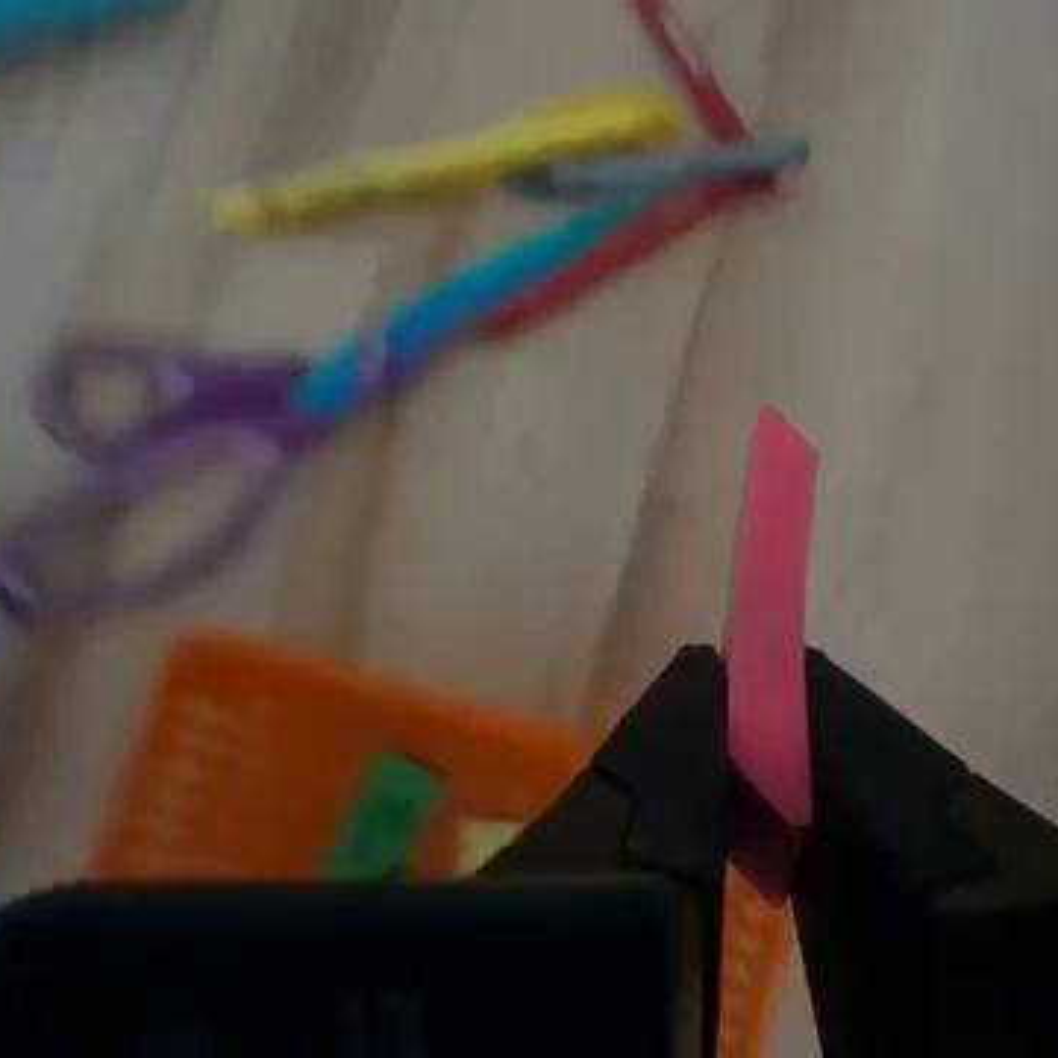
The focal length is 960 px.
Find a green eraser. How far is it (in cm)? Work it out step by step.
Position in the image: (386, 815)
Edge pixels: (348, 807), (418, 838)
Size in pixels = √((418 − 348)² + (838 − 807)²) = 77 px
True size ≈ 2.1 cm
Distance from the camera = focal length × true size / size in pixels = 960 × 2.1 / 77 = 26.2 cm
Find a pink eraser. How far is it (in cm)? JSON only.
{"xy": [771, 601], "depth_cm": 9.5}
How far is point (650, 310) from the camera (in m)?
0.279
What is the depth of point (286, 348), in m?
0.273
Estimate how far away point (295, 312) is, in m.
0.274
